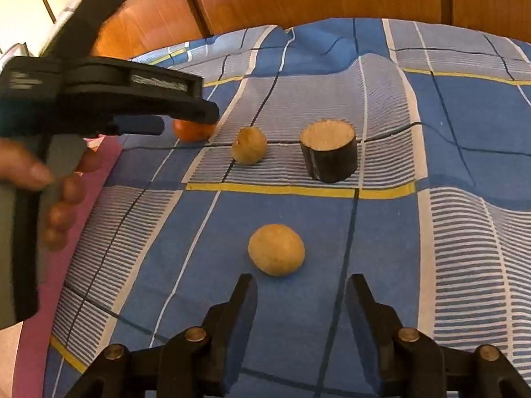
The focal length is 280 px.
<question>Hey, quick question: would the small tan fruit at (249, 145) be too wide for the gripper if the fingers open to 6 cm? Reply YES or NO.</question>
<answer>NO</answer>
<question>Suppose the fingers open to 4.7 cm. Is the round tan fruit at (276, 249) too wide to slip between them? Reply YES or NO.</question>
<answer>NO</answer>
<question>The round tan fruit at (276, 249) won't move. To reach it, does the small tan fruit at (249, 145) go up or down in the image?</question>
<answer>down</answer>
